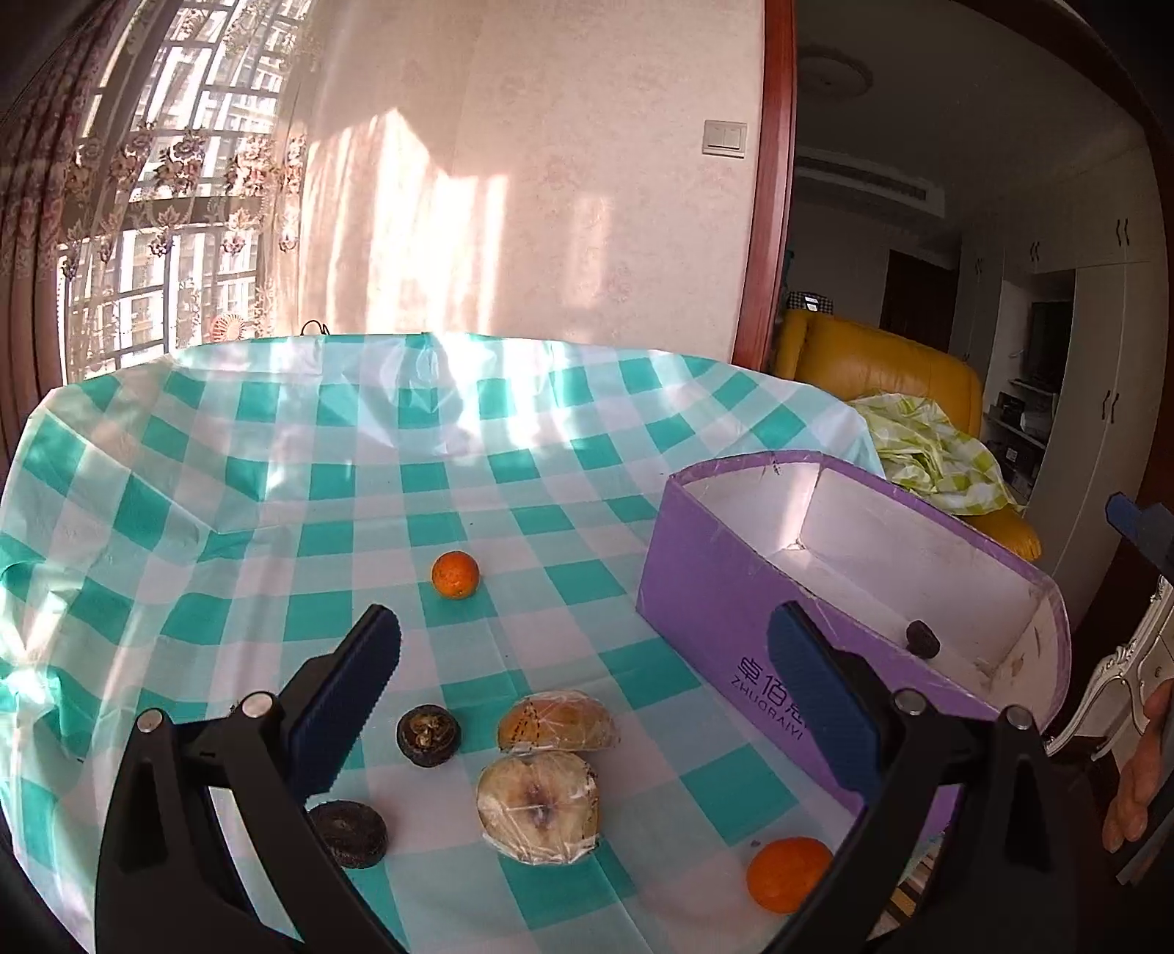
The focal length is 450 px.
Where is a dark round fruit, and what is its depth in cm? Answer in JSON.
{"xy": [425, 733], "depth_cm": 20.4}
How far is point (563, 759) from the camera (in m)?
0.185
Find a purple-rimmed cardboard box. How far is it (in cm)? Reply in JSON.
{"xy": [808, 528], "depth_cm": 46.3}
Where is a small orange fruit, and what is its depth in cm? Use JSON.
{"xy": [454, 571], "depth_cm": 32.8}
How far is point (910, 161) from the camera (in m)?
2.463
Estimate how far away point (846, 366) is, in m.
1.269
